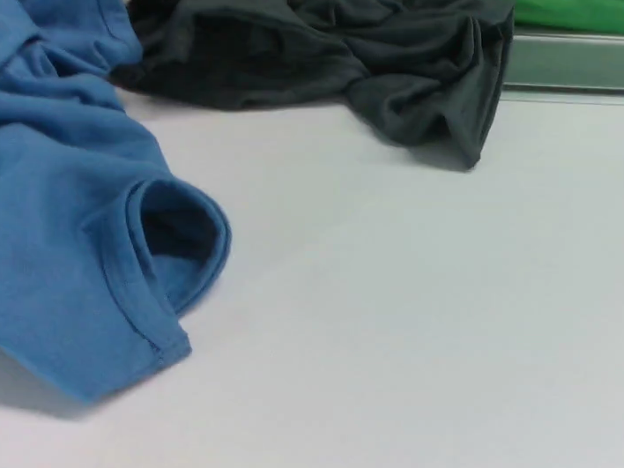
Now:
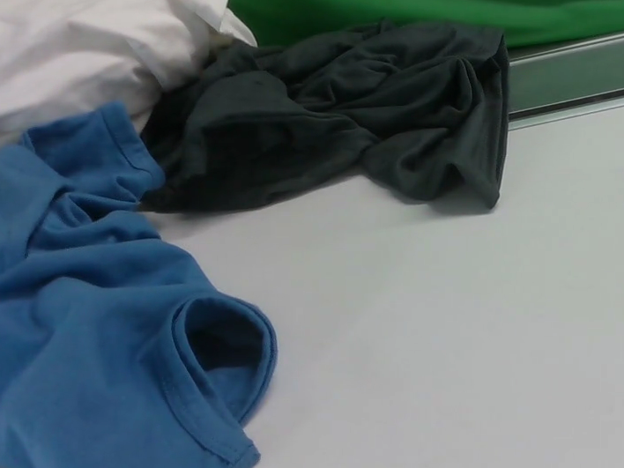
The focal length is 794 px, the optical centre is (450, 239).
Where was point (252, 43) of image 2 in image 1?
out of view
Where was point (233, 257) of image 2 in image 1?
[197, 150]
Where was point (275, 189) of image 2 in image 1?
[253, 96]
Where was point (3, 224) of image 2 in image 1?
out of view
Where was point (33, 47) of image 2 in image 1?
out of view
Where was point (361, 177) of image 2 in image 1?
[343, 107]
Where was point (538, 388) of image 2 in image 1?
[485, 348]
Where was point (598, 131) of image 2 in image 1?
[586, 122]
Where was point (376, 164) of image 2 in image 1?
[362, 98]
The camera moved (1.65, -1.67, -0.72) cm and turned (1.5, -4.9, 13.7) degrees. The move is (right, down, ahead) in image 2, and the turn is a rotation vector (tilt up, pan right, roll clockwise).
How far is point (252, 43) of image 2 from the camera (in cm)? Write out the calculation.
Same point in image 1: out of view, so can't triangulate
Depth by eye ≈ 58.7 cm
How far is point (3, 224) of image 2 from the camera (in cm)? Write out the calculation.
Same point in image 1: out of view, so can't triangulate
Depth by eye ≈ 41.6 cm
